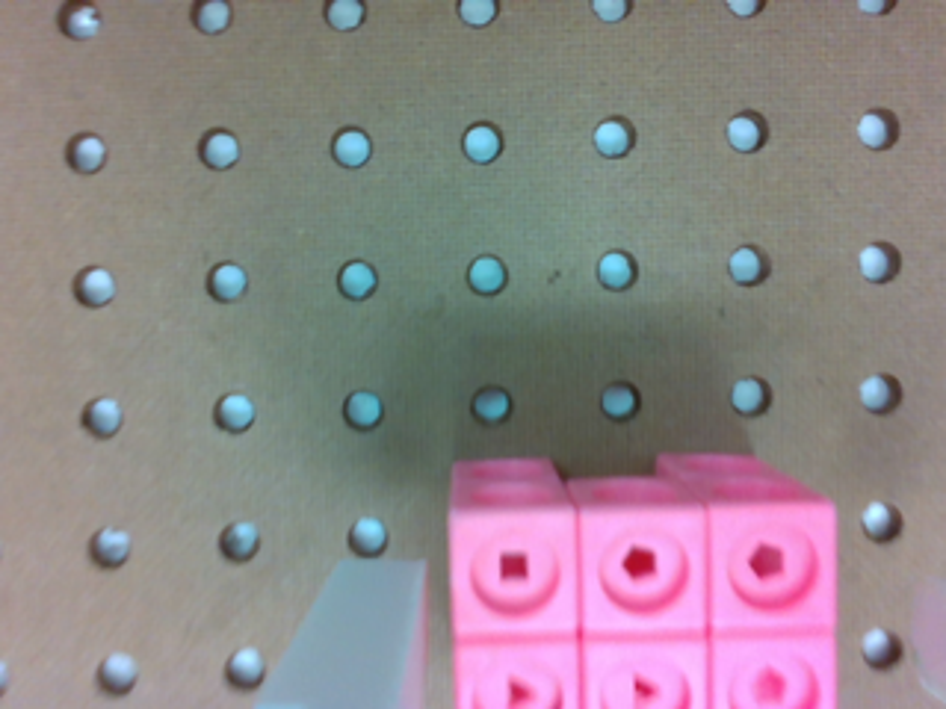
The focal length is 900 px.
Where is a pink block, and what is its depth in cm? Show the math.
Pixel: (642, 583)
Opposite edges: (635, 479), (643, 636)
Size in pixels = √((643 − 635)² + (636 − 479)²) = 157 px
Actual size ≈ 2.6 cm
Depth = focal length × actual size ÷ size in pixels = 900 × 2.6 ÷ 157 = 14.9 cm
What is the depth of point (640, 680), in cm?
14.3
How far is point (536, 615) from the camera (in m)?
0.138
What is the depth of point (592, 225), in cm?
17.6
